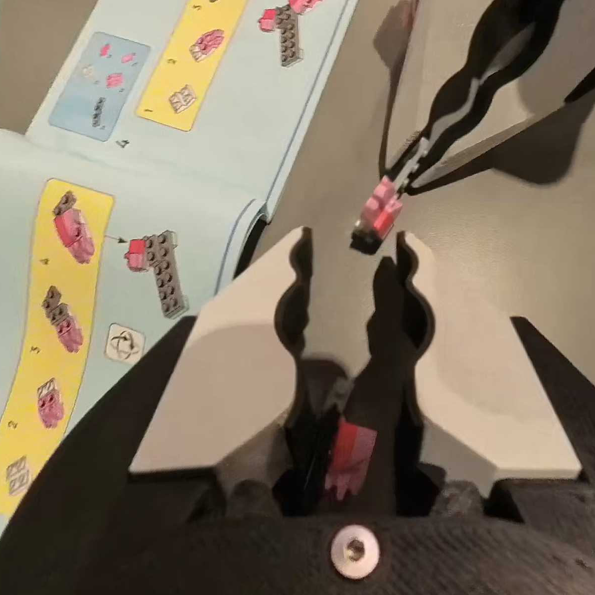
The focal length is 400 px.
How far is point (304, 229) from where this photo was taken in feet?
0.477

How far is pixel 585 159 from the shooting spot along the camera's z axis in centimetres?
16.0

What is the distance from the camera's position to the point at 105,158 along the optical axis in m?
0.204

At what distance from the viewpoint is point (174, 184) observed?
0.578 ft

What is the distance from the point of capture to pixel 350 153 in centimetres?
18.2

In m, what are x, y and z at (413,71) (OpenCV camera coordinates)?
(0.043, -0.083, 0.136)

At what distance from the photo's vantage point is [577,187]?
16.0 centimetres

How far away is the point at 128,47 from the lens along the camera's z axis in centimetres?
21.0

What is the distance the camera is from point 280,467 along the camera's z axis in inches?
3.04

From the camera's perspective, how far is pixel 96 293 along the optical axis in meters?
0.179

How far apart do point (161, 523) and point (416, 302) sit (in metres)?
0.068

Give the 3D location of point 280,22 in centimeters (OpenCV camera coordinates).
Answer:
(-0.7, -13.9, 19.6)

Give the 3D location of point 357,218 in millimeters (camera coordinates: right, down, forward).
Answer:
(29, -37, 178)
